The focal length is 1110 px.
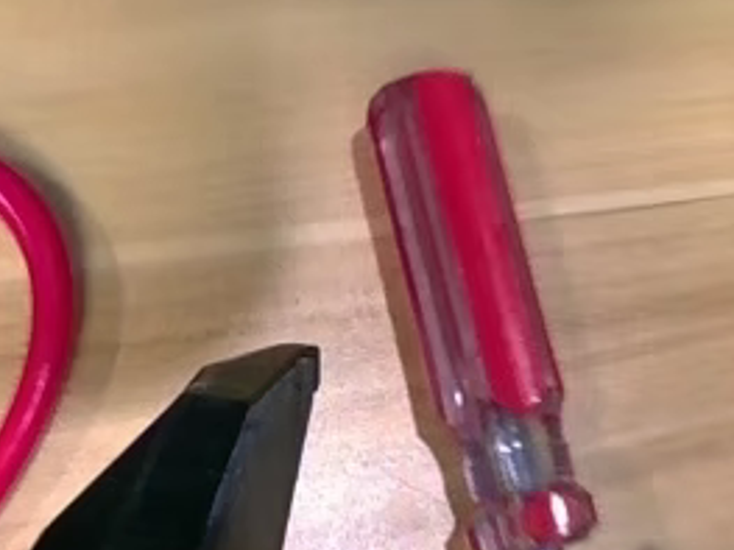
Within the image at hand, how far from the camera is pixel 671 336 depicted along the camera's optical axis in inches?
8.06

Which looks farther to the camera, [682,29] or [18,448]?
[682,29]

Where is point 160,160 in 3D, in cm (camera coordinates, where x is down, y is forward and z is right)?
(-2.0, 21.0, -3.6)

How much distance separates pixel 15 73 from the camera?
0.703 ft

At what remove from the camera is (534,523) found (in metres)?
0.170

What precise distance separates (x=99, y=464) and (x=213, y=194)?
0.052 metres

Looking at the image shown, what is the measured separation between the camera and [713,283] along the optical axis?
0.210 meters

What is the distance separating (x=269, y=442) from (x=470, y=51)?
0.440ft

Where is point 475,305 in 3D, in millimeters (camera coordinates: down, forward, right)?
(5, 176, 17)

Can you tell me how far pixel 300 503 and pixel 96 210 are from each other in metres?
0.063

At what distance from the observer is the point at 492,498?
175 millimetres

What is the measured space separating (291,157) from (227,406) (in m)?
0.112

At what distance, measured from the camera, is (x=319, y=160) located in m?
0.213

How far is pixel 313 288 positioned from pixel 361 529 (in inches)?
1.74

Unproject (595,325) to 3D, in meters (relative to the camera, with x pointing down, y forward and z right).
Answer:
(0.009, 0.204, 0.043)

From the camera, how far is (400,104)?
0.187 m

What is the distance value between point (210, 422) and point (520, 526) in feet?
0.270

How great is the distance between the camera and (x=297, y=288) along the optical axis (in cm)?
20.3

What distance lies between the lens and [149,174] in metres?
0.209
